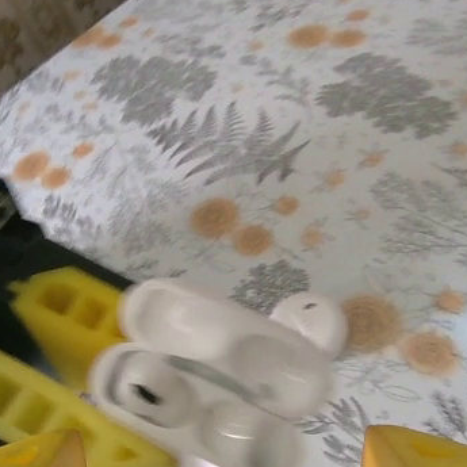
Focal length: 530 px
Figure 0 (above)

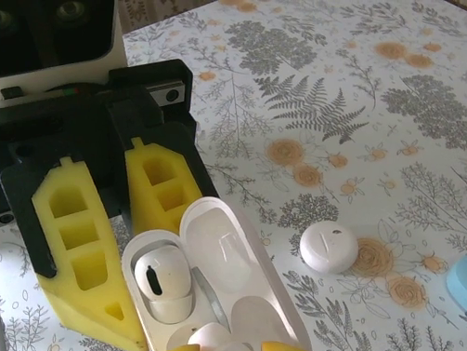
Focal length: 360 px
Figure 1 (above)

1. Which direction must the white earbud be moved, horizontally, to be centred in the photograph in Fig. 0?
Left.
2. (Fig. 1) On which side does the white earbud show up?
Left.
